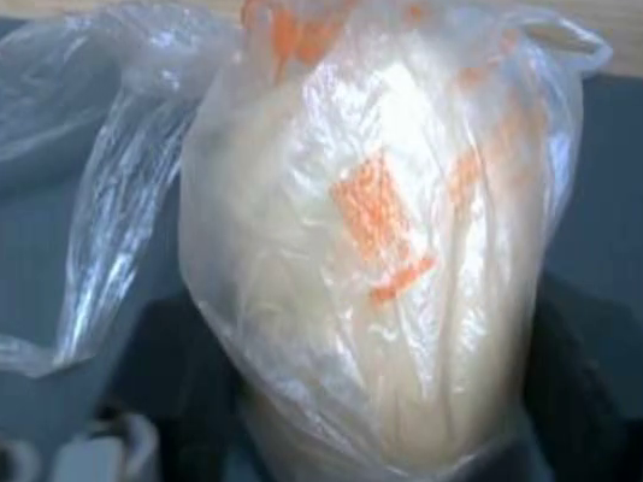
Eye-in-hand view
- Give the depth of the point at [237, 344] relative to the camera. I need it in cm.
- About 9.7 centimeters.
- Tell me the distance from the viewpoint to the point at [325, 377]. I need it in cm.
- About 9.3 centimeters.
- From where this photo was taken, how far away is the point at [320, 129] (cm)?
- About 9.3 centimeters.
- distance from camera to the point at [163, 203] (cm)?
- About 15.1 centimeters.
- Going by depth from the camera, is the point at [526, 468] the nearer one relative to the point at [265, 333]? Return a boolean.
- False
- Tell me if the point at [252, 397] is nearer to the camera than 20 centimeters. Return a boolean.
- True
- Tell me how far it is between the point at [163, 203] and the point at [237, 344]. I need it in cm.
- About 6.4 centimeters.
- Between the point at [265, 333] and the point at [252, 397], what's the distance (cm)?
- About 1.3 centimeters.
